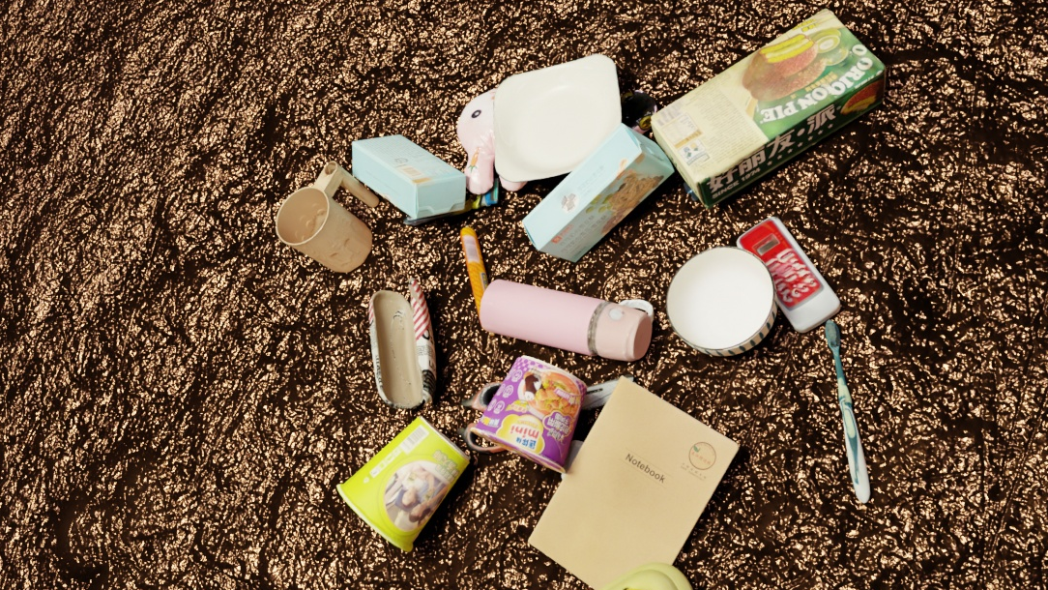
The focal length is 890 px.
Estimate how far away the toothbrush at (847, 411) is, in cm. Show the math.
Edge pixels: (830, 320), (864, 502)
Real size across the line of sight: about 18.6 cm
Apparent size = sqrt((864 - 830)^2 + (502 - 320)^2) = 185 px
Distance = focal length * real size / apparent size = 890 * 18.6 / 185 = 89.5 cm
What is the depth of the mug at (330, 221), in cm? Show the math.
Edge pixels: (286, 198), (370, 252)
Real size across the line of sight: about 13.3 cm
Apparent size = sqrt((370 - 286)^2 + (252 - 198)^2) = 100 px
Distance = focal length * real size / apparent size = 890 * 13.3 / 100 = 118.4 cm
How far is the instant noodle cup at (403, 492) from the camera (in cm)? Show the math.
Edge pixels: (444, 435), (368, 525)
Real size across the line of sight: about 13.5 cm
Apparent size = sqrt((444 - 368)^2 + (525 - 435)^2) = 118 px
Distance = focal length * real size / apparent size = 890 * 13.5 / 118 = 101.8 cm
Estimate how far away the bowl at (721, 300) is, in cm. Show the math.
Edge pixels: (666, 305), (776, 305)
Real size across the line of sight: about 11.8 cm
Apparent size = 776 - 666 = 110 px
Distance = focal length * real size / apparent size = 890 * 11.8 / 110 = 95.5 cm
